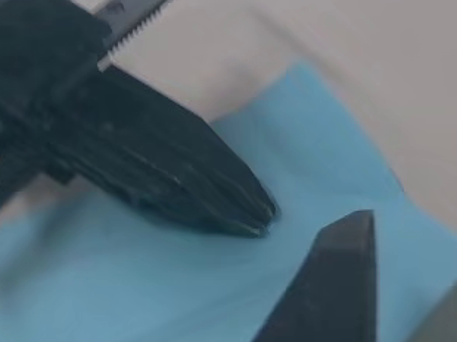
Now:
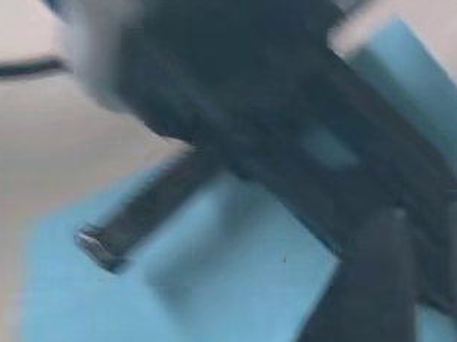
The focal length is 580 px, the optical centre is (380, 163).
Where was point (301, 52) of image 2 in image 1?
moved
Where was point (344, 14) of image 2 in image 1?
moved
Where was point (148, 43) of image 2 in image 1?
moved
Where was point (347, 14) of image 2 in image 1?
moved
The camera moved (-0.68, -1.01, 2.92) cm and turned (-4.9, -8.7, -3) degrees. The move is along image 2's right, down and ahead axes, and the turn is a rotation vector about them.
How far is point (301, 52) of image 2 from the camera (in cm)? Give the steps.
Match in image 1: it moved, so can't triangulate
Depth by eye ≈ 12.9 cm
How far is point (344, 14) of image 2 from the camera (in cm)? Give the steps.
Match in image 1: it moved, so can't triangulate
Depth by eye ≈ 13.8 cm
